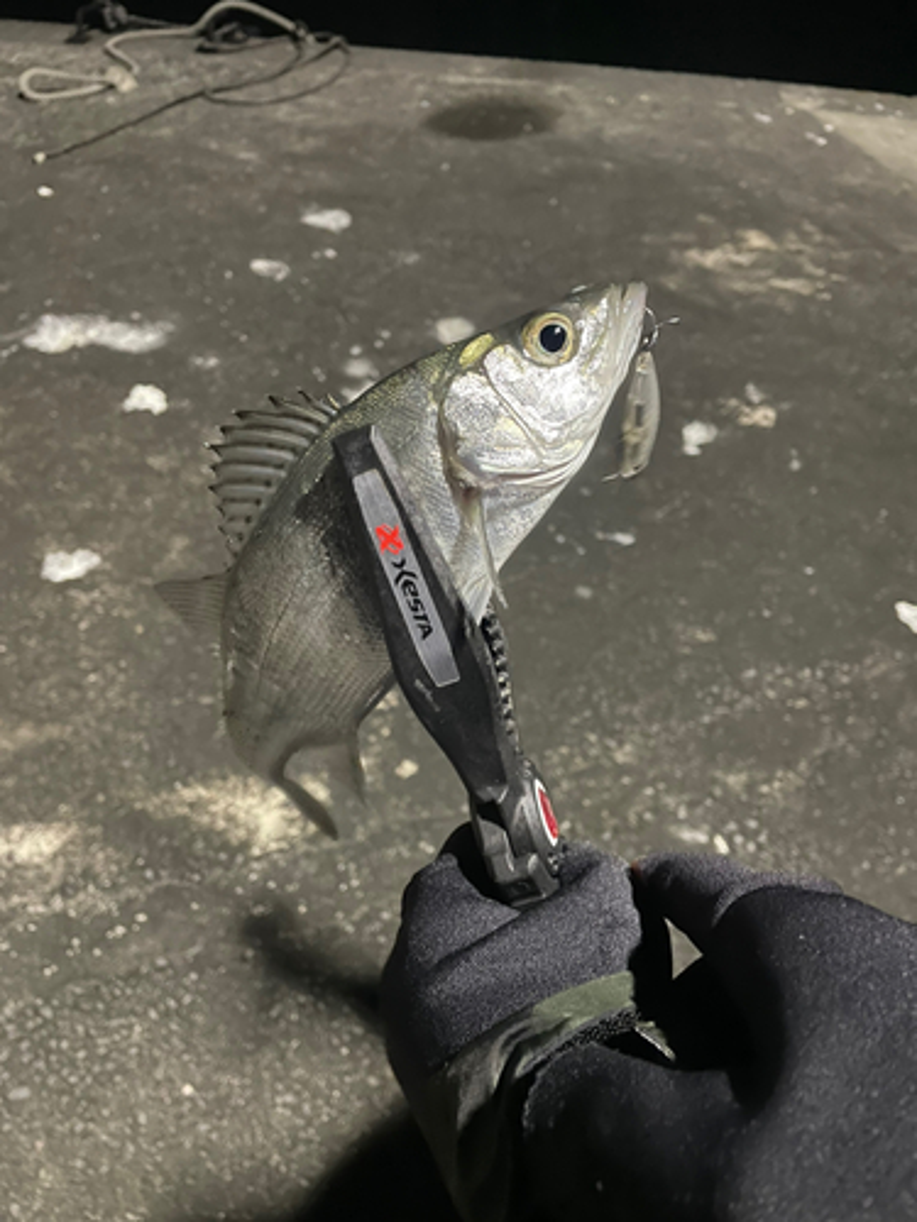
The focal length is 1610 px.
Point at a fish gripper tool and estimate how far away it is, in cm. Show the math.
Location: (451, 670)
Endpoints: (353, 431), (544, 895)
Apparent size = √((544 − 353)² + (895 − 431)²) = 502 px
Real size ≈ 15.0 cm
Depth = focal length × real size ÷ apparent size = 1610 × 15.0 ÷ 502 = 48.1 cm
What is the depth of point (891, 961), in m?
0.434
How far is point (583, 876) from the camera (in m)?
0.536
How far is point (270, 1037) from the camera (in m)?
0.681
